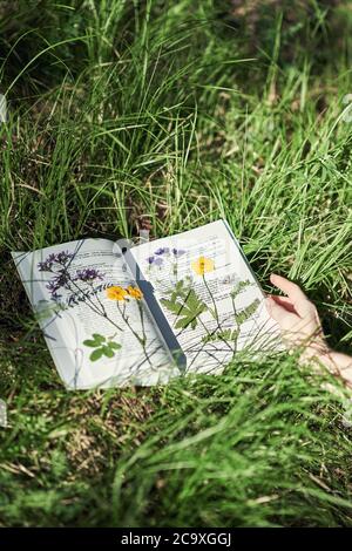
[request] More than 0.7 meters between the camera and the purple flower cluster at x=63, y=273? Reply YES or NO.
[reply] YES
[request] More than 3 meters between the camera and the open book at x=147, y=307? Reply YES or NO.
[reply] NO
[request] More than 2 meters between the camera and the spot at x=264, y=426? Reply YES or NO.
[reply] NO
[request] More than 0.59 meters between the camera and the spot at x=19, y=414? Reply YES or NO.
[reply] YES
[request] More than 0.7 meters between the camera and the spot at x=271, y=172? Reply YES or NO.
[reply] YES
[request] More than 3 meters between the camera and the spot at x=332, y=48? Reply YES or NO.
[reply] NO
